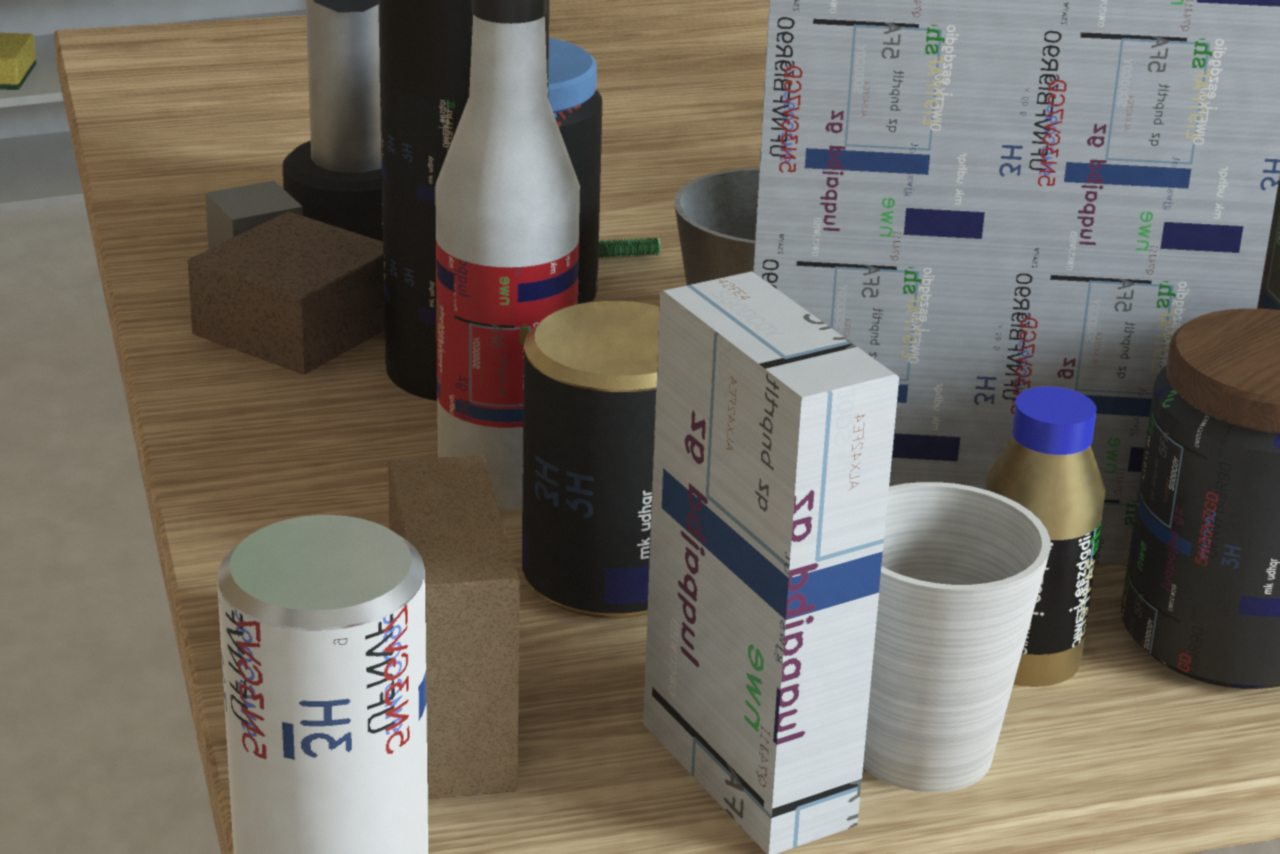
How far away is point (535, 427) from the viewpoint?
95.1 cm

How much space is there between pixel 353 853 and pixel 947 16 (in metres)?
0.381

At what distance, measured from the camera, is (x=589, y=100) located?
1.174 m

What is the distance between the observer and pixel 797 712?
822 mm

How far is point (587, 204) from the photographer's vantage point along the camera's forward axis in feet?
3.901

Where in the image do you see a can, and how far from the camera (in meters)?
[590,456], 0.939 meters

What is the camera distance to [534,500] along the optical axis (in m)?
0.967

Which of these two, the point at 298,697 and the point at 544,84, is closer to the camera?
the point at 298,697

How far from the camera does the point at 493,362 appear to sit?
1.017 metres

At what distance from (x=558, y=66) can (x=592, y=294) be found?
0.119 m

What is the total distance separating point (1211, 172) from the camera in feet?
3.081

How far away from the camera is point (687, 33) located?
1597 mm

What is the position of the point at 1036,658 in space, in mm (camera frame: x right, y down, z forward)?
(153, 89, 938)

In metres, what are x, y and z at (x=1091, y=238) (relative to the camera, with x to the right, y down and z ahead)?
(0.177, -0.074, 0.955)

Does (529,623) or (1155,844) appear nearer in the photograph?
(1155,844)

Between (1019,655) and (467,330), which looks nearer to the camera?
(1019,655)

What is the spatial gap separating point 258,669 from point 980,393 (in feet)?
1.164

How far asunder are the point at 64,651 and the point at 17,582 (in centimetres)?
12.5

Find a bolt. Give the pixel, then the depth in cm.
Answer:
[629, 247], 127.3 cm
